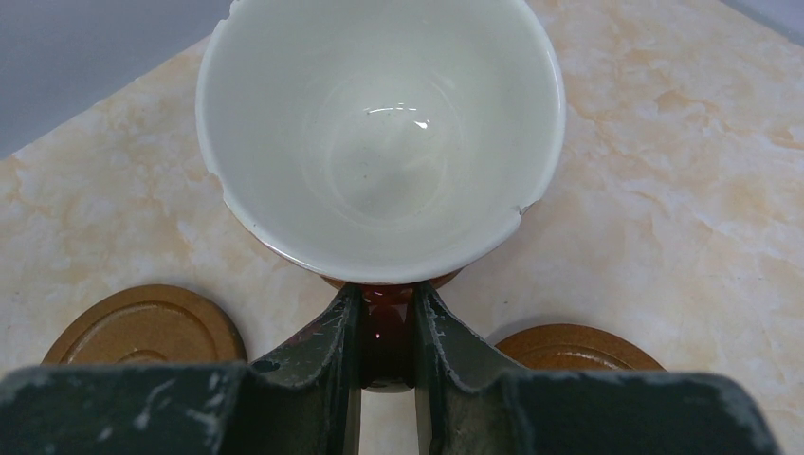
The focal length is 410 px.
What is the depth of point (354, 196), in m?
0.19
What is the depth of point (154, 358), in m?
0.21
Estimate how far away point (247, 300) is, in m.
0.22
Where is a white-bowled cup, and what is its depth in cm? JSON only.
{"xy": [380, 116], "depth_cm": 18.7}
